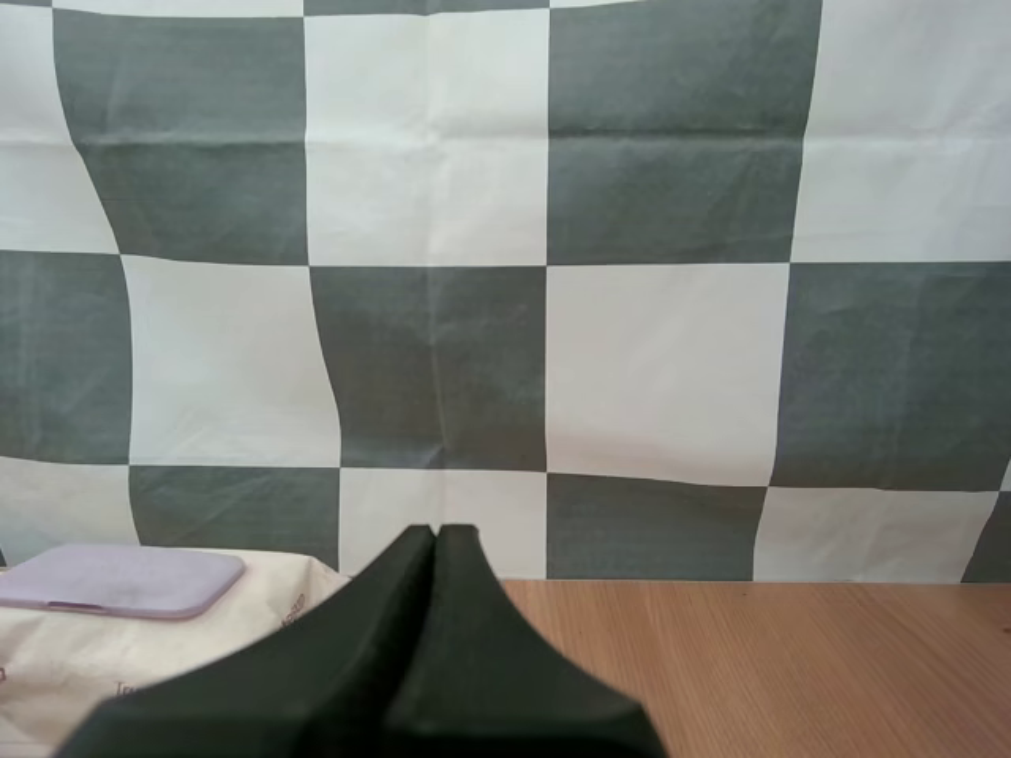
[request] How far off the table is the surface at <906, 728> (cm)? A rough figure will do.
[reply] ~0 cm
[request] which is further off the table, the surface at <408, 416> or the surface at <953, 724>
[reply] The surface at <408, 416>
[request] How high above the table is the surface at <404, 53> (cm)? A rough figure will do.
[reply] ~36 cm
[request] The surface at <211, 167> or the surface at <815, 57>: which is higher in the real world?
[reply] The surface at <815, 57>
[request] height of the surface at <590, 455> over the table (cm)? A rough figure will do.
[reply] ~10 cm
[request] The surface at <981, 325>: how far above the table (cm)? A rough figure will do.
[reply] ~20 cm
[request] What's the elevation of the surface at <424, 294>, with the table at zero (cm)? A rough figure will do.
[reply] ~21 cm
